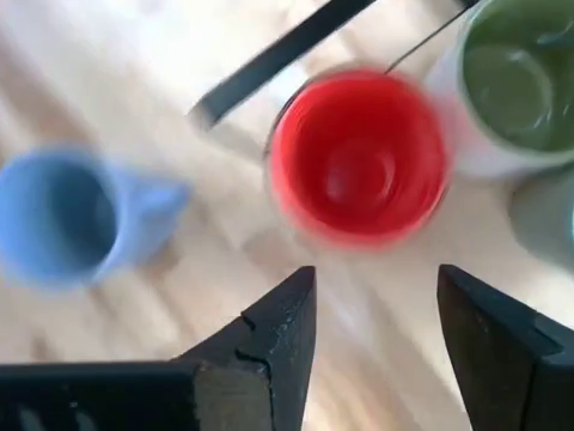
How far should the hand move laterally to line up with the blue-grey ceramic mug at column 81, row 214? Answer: Left by 221 mm
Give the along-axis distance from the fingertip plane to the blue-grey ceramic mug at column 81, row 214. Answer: About 194 mm
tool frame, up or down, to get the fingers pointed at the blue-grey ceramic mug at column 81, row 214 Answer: Down
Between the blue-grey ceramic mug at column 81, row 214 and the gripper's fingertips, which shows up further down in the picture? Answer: The gripper's fingertips
